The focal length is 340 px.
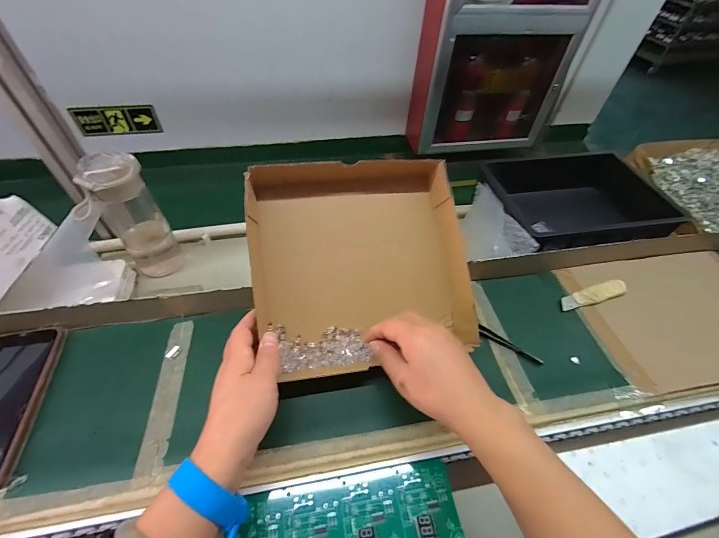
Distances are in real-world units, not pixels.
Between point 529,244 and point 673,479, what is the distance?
32.0 centimetres

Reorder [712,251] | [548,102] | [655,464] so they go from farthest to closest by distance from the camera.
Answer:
[548,102], [712,251], [655,464]

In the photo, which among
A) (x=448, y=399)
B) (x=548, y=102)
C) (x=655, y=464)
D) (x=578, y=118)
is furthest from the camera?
(x=578, y=118)

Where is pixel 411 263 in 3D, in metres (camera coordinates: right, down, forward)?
(0.064, -0.007, 0.413)

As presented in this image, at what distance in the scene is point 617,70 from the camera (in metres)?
2.09

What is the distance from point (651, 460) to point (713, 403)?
97 mm

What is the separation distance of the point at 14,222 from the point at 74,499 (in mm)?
350

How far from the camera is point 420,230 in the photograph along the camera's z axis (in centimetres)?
41.6

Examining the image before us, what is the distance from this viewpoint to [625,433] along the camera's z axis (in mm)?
407

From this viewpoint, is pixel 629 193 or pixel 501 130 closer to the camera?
pixel 629 193

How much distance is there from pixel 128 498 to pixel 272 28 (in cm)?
258.7

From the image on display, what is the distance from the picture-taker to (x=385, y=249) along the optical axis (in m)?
0.42

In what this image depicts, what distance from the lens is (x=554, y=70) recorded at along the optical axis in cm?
185.1

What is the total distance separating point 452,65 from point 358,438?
6.538 ft

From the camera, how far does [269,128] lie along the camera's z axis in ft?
7.97

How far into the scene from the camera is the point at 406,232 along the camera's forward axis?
41.8 cm

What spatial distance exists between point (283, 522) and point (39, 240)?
1.575ft

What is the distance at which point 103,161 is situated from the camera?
458 mm

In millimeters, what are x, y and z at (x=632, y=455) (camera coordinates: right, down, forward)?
(322, 220, 398)

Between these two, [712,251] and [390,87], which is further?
[390,87]

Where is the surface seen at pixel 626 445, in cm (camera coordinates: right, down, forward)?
(32.0, 21.2, 40.5)

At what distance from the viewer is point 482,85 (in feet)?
6.08

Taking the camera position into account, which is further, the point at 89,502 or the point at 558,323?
the point at 558,323
